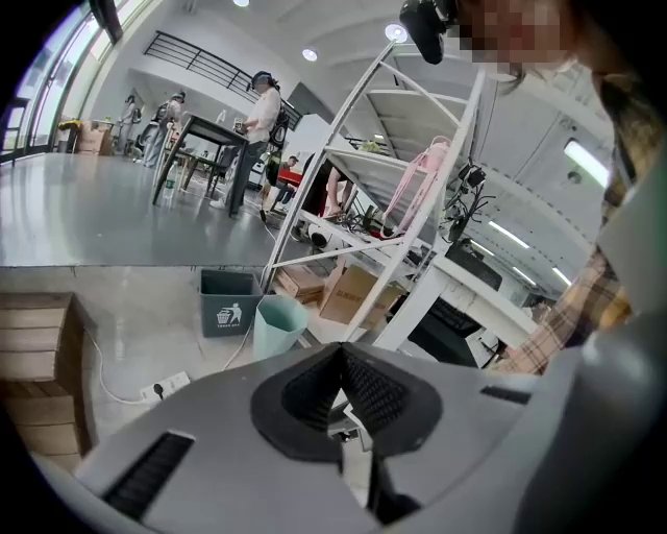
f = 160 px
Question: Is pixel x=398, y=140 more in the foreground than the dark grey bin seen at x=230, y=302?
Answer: No

